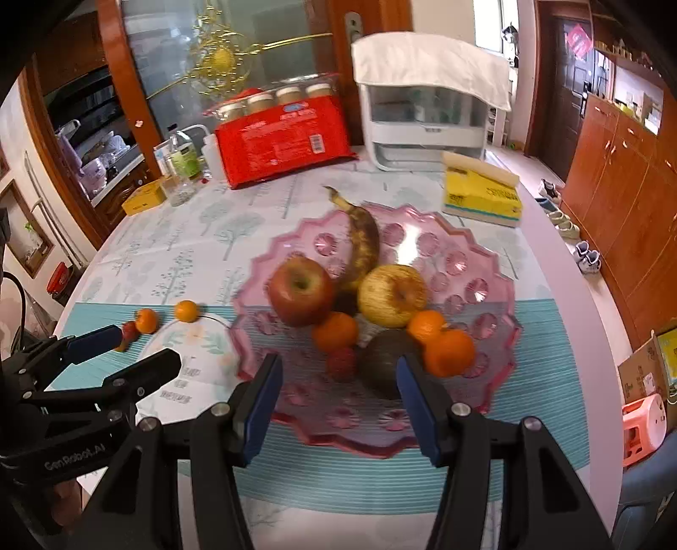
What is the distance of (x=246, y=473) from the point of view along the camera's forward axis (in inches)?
7.78

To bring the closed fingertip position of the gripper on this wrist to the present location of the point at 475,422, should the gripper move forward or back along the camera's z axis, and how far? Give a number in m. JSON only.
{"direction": "back", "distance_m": 0.062}

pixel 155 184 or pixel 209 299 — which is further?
pixel 155 184

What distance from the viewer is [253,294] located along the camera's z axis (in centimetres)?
25.4

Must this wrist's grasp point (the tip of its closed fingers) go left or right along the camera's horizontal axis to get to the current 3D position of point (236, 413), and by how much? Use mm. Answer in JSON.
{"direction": "left", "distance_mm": 35}

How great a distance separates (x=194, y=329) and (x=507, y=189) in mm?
522

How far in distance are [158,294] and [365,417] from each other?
15.05 inches

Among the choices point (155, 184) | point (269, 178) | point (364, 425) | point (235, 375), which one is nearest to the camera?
point (364, 425)

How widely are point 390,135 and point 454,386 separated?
16.77 inches

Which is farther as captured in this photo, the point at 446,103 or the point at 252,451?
the point at 446,103

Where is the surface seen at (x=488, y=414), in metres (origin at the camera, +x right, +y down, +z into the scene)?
(0.148, 0.123, 0.204)

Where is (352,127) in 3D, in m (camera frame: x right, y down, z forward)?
(0.033, -0.409, 0.553)

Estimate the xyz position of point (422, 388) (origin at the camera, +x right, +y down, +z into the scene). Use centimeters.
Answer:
(3.1, 3.6, 8.8)

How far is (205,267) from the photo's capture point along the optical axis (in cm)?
38.3

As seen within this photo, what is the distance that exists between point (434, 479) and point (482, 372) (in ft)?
0.355

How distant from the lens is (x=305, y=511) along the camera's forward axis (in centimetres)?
17.2

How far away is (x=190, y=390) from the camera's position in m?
0.257

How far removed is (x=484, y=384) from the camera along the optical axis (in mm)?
171

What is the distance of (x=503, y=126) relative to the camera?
2.035m

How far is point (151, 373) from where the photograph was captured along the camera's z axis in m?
0.106

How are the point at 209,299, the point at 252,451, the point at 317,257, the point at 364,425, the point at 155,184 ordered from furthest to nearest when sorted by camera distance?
the point at 155,184, the point at 209,299, the point at 317,257, the point at 364,425, the point at 252,451

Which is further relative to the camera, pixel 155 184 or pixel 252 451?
pixel 155 184

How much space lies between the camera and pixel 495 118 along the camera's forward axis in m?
2.017

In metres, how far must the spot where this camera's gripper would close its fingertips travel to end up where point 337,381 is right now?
0.107

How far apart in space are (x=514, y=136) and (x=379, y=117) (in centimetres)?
307.3

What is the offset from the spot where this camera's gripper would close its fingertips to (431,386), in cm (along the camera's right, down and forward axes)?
(3.4, 0.0, -4.0)

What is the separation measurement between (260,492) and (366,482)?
0.103 m
